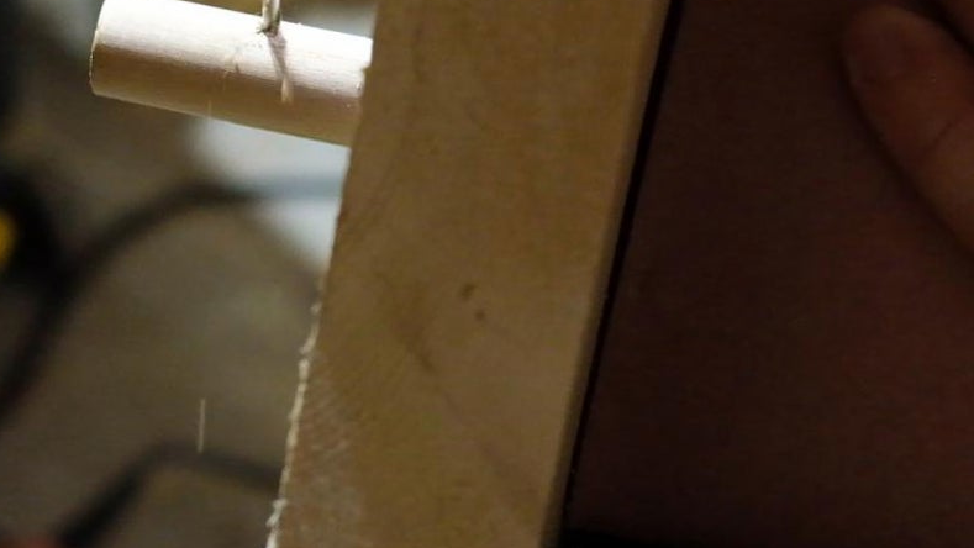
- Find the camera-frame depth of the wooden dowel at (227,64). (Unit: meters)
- 0.322 meters
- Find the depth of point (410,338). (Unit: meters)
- 0.279 meters
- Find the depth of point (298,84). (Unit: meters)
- 0.320 meters
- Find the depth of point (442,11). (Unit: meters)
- 0.267 meters
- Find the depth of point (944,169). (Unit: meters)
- 0.310 meters
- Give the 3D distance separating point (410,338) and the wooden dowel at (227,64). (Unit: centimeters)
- 6.1 centimeters
